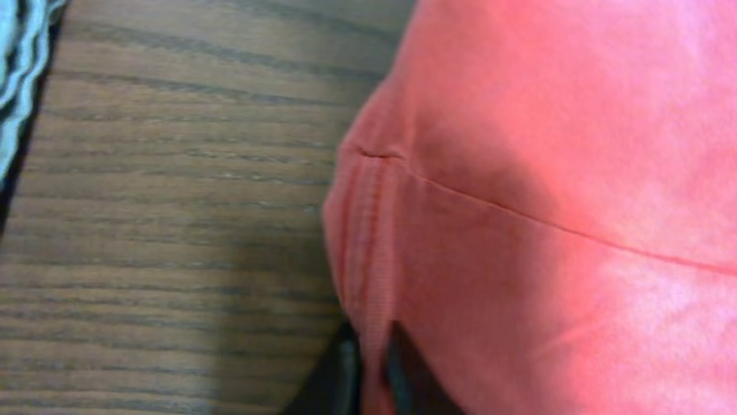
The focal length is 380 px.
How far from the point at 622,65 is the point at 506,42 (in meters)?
0.04

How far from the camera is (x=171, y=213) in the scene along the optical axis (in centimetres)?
10.5

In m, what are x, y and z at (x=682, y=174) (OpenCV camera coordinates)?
(0.099, -0.011, 0.118)

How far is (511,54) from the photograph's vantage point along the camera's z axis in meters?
0.12

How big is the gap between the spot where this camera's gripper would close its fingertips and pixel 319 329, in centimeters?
1.4

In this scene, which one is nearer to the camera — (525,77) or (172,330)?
(172,330)

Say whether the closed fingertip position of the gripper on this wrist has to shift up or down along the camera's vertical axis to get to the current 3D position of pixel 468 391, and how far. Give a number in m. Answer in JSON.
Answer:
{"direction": "down", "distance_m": 0.018}

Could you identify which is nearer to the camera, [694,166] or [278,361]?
[278,361]

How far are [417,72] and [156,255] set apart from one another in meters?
0.09

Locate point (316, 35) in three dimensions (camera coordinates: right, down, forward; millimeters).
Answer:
(-18, -54, 117)

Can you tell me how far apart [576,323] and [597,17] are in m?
0.10

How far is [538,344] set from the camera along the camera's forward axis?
108 millimetres

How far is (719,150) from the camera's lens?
0.12 metres

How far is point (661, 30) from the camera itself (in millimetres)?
122

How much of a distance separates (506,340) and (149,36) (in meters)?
0.14

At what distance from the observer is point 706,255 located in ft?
0.37

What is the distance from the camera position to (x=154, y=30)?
11.6 cm

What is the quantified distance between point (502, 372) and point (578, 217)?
5.2 centimetres

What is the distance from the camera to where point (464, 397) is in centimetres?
10.4

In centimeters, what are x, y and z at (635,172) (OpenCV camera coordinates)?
(8.3, -1.2, 11.7)

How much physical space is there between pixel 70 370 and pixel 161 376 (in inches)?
0.93

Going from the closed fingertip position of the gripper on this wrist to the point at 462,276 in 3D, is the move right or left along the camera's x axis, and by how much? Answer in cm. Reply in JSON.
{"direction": "right", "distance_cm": 2.8}

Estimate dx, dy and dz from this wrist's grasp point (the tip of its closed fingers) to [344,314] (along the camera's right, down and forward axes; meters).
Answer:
(-0.006, -0.005, 0.005)

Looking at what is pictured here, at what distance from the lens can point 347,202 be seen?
10.7 cm
